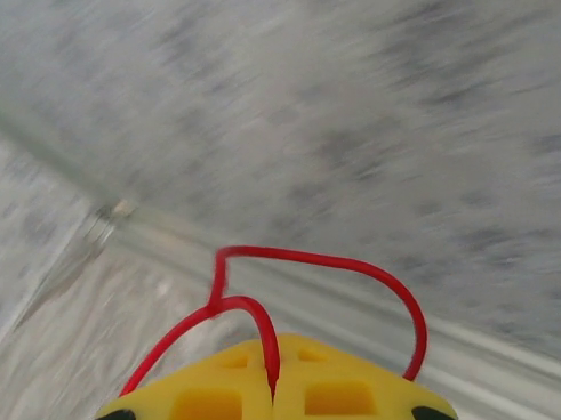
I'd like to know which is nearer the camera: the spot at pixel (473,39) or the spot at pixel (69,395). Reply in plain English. The spot at pixel (473,39) is nearer.
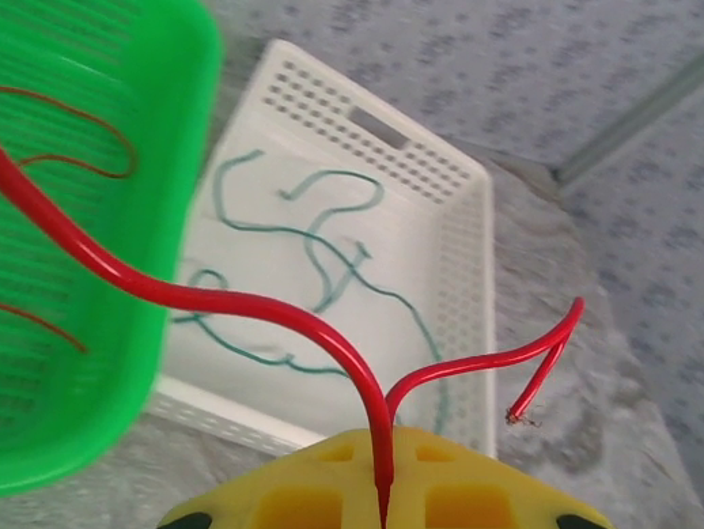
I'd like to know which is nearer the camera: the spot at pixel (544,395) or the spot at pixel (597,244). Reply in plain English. The spot at pixel (544,395) is nearer.
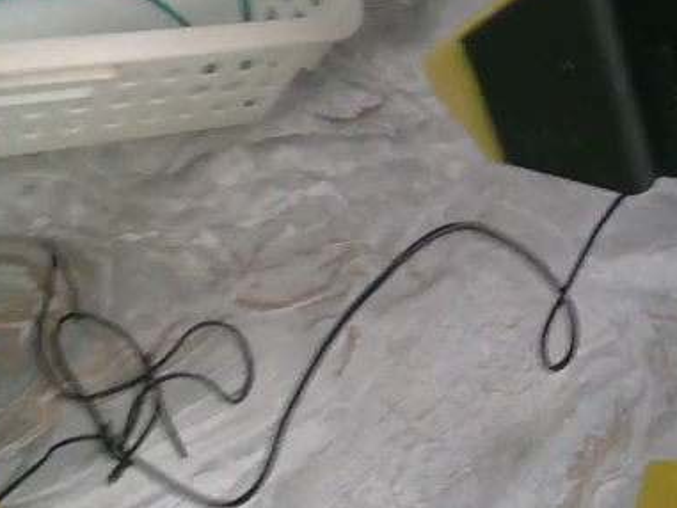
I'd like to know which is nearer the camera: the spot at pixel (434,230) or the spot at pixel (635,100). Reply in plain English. The spot at pixel (635,100) is nearer.
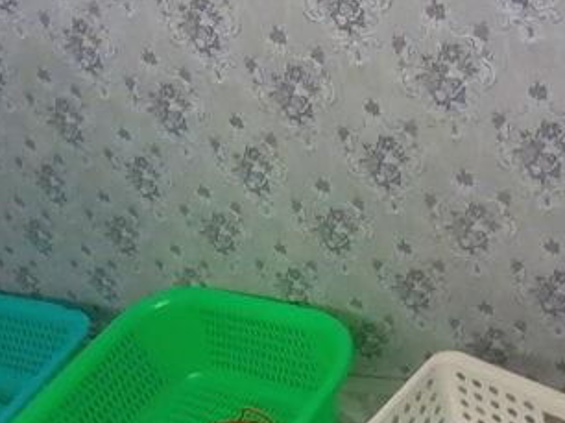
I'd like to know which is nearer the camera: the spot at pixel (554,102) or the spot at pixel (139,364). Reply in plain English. The spot at pixel (554,102) is nearer.
